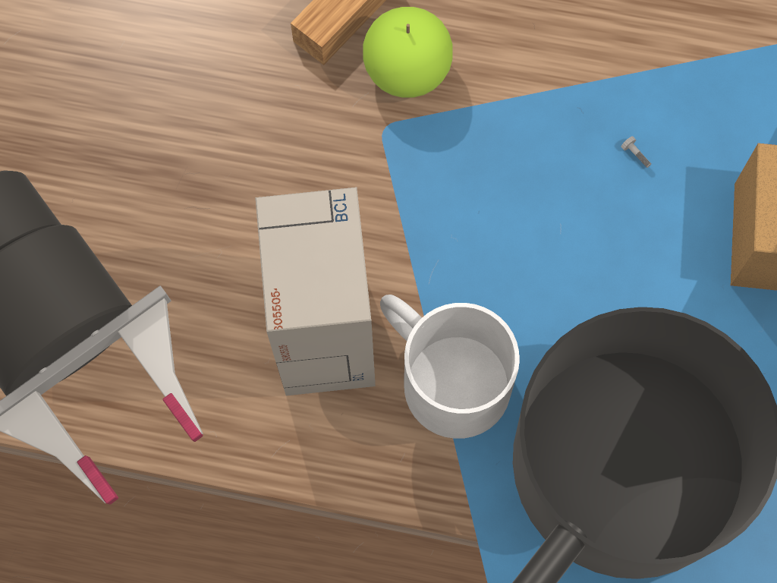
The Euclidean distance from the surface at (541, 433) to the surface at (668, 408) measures 9.4 cm.
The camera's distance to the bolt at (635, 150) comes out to 108.9 cm.
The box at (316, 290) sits 89.4 cm from the camera.
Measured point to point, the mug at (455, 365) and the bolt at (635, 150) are 21.7 cm apart.
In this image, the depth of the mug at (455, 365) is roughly 104.1 cm.
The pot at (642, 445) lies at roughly 102.1 cm from the camera.
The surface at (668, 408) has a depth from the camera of 103.0 cm.
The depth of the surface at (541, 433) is 102.5 cm.
